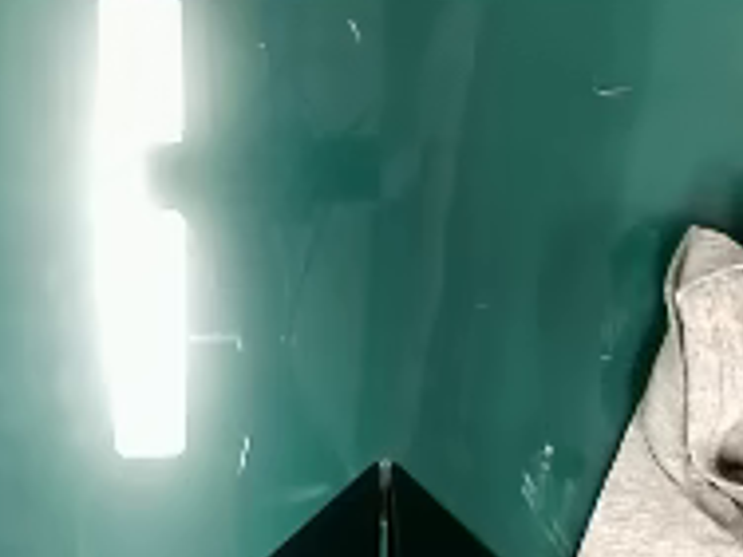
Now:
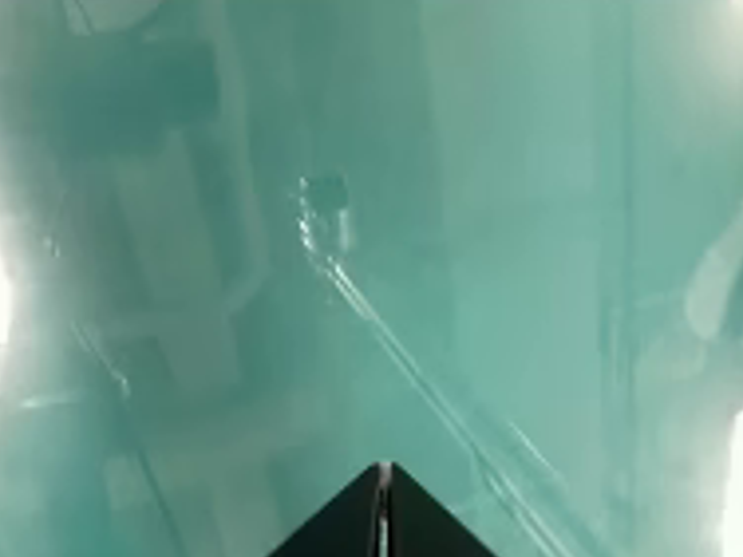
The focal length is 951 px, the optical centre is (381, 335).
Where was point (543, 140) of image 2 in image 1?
out of view
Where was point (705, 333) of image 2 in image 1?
out of view
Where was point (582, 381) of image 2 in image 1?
out of view
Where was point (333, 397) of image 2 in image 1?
out of view
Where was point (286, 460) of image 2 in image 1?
out of view
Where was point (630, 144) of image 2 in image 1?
out of view
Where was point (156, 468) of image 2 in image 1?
out of view
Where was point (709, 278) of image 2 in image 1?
out of view
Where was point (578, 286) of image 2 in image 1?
out of view
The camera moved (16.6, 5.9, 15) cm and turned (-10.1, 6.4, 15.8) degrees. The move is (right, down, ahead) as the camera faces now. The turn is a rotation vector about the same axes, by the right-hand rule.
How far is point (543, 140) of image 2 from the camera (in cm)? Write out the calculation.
Same point in image 1: out of view, so can't triangulate
Depth by eye ≈ 30.2 cm
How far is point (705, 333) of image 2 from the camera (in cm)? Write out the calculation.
Same point in image 1: out of view, so can't triangulate
Depth by eye ≈ 36.2 cm
